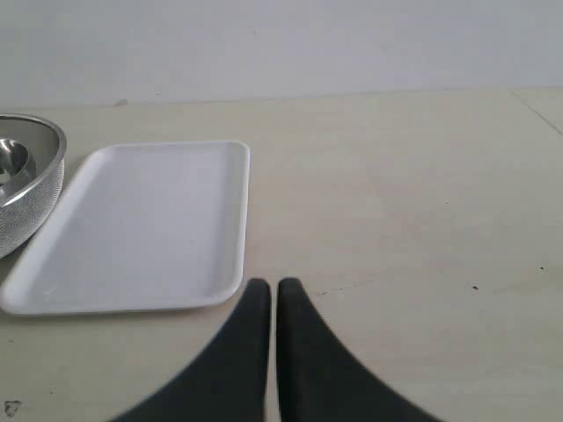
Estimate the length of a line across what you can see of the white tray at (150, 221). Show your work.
Actual size ≈ 19.7 cm
Edge pixels: (38, 231), (245, 223)
Size in pixels = √((245 − 38)² + (231 − 223)²) = 207 px
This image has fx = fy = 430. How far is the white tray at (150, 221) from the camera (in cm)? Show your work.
Distance from the camera = focal length × actual size ÷ size in pixels = 430 × 19.7 ÷ 207 = 40.9 cm
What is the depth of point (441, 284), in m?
0.354
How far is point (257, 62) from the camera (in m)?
0.641
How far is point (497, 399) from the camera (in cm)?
27.4
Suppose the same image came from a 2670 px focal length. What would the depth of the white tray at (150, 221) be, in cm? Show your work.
Distance from the camera = focal length × actual size ÷ size in pixels = 2670 × 19.7 ÷ 207 = 254.1 cm
